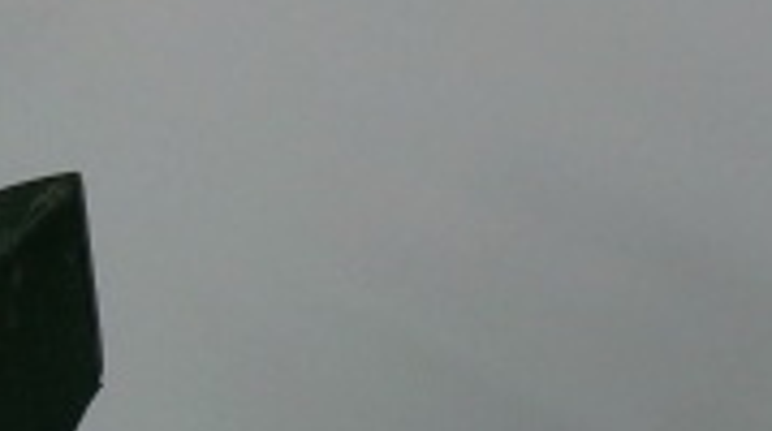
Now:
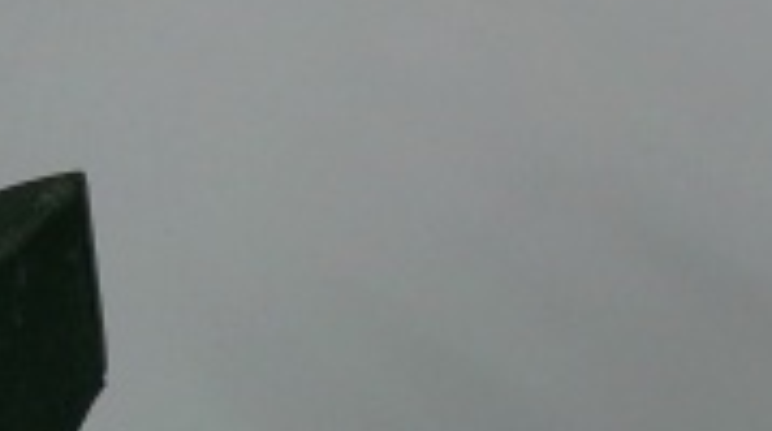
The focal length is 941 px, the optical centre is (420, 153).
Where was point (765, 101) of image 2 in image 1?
[690, 73]
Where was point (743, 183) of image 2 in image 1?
[676, 155]
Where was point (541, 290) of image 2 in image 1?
[482, 288]
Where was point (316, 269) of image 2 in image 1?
[255, 298]
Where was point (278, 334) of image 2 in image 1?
[221, 367]
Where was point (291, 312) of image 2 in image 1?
[232, 344]
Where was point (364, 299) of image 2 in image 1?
[305, 321]
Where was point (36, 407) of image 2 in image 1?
on the gripper
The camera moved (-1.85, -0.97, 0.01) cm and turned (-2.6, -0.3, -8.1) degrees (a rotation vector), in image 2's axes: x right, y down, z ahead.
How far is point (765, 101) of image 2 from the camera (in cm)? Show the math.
Same point in image 1: (690, 73)
Lens distortion: small
Corrected for the turn = (690, 73) rotated by (2.6, 0.3, 8.1) degrees = (708, 69)
Disparity in x = 708 − 765 = -57 px
Pixels from centre = 708 − 420 = 288 px
Depth = (focal length × move right − pixels from centre × move ahead) ÷ disparity = (941 × (-1.85) − 288 × 0.01) ÷ (-57) = (-1740.85 − 2.88) ÷ (-57) = -1743.73 ÷ (-57) = 30.6 cm
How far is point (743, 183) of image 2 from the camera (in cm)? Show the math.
Same point in image 1: (676, 155)
Lens distortion: small
Corrected for the turn = (676, 155) rotated by (2.6, 0.3, 8.1) degrees = (681, 149)
Disparity in x = 681 − 743 = -62 px
Pixels from centre = 681 − 420 = 261 px
Depth = (focal length × move right − pixels from centre × move ahead) ÷ disparity = (941 × (-1.85) − 261 × 0.01) ÷ (-62) = (-1740.85 − 2.61) ÷ (-62) = -1743.46 ÷ (-62) = 28.1 cm
